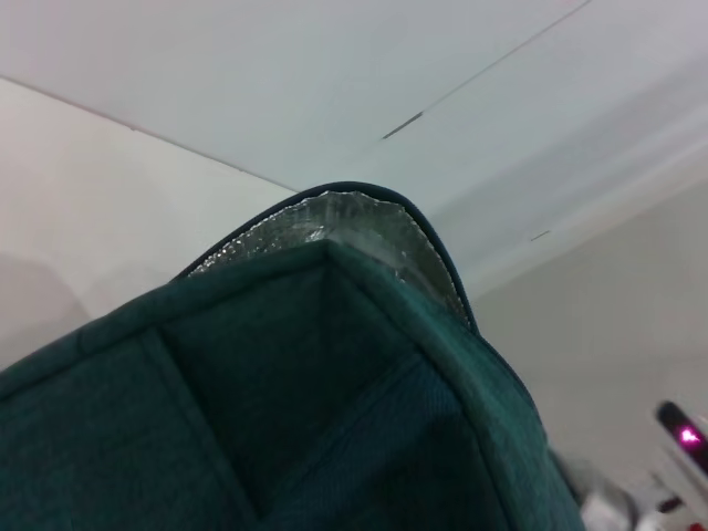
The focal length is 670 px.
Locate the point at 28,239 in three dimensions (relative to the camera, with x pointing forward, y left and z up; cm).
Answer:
(35.0, 16.4, 1.5)

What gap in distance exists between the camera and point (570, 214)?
1.232 meters

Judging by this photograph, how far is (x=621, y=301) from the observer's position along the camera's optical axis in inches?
61.43

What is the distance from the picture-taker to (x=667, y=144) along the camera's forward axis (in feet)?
3.492

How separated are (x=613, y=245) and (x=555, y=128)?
858 millimetres

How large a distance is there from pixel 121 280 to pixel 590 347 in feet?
4.542

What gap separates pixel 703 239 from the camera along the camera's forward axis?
1.509 m

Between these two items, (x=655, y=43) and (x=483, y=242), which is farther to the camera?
(x=483, y=242)

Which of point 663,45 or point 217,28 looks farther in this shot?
point 663,45

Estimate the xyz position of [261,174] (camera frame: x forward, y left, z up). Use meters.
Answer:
(0.606, 0.077, 0.085)

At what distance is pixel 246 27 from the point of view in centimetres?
42.1

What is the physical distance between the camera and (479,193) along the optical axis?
90.2 centimetres

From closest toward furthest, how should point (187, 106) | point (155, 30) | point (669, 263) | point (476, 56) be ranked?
1. point (155, 30)
2. point (187, 106)
3. point (476, 56)
4. point (669, 263)

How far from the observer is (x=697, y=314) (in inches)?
59.61

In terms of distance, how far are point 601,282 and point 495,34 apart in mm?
1147

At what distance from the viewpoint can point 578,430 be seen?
158.8cm

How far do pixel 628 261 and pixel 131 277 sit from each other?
1.386 meters

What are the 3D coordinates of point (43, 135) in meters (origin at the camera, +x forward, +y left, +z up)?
(0.395, 0.176, 0.077)

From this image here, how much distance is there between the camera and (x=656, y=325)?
1539 mm

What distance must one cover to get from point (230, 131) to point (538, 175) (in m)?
0.544

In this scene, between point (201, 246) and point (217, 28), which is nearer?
point (217, 28)

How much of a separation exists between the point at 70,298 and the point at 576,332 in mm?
1414

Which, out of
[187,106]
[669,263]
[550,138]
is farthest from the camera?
[669,263]
